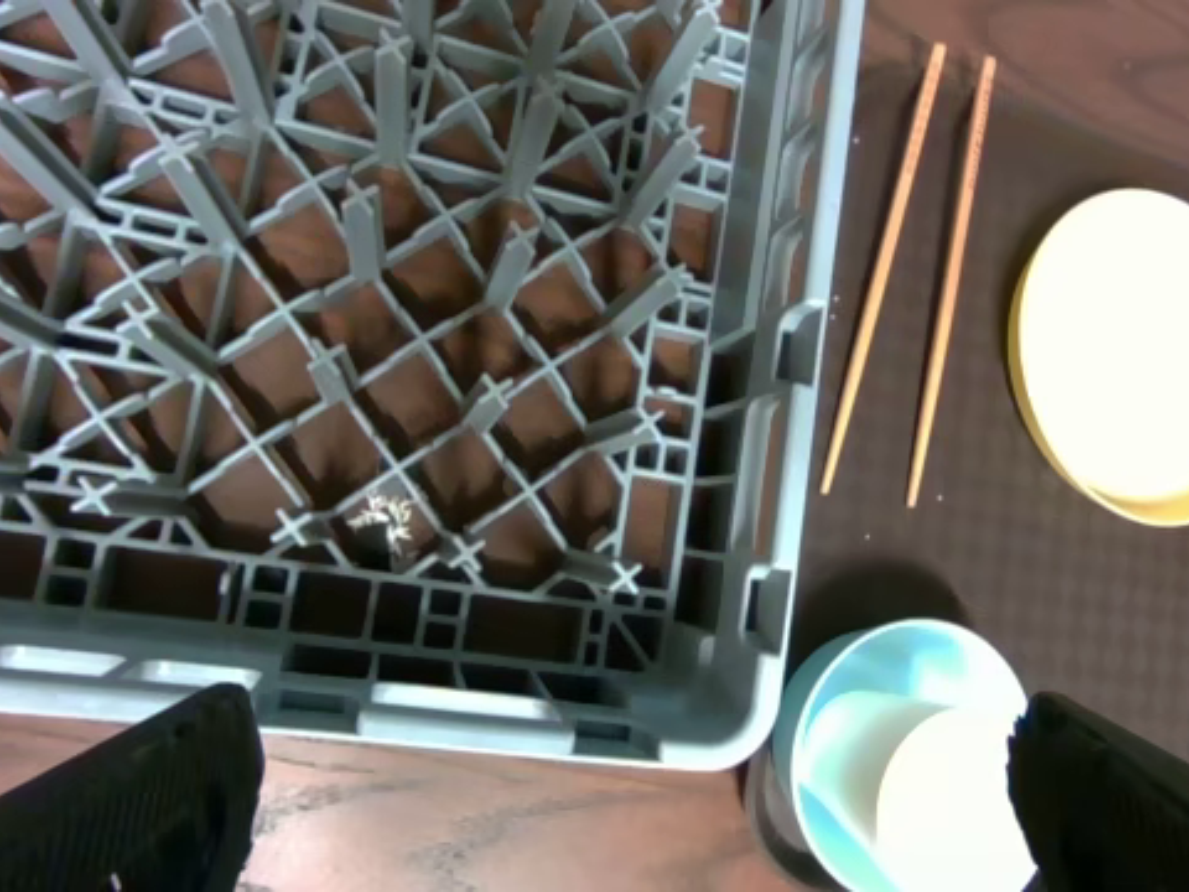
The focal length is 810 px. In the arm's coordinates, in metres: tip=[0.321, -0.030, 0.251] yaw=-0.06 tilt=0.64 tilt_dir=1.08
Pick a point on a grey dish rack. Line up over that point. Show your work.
Grey dish rack: pixel (105, 556)
Spot straight below the gripper: (452, 597)
Gap right in the picture ≈ -0.125 m
Gap up in the picture ≈ 0.016 m
Picture right, in the arm's axes = (cos(yaw), sin(yaw)) = (cos(-0.06), sin(-0.06)) = (0.998, -0.060)
Picture up, in the arm's axes = (-sin(yaw), cos(yaw)) = (0.060, 0.998)
Move = gap right * picture right + gap up * picture up = -0.125 * (0.998, -0.060) + 0.016 * (0.060, 0.998) = (-0.124, 0.023) m
Target = tip + move = (0.321, -0.030) + (-0.124, 0.023) = (0.197, -0.007) m
Distance to move = sqrt((-0.124)^2 + 0.023^2) = 0.126 m
Lined up to begin with (within 0.02 m)? 0.126 >= 0.02, so no
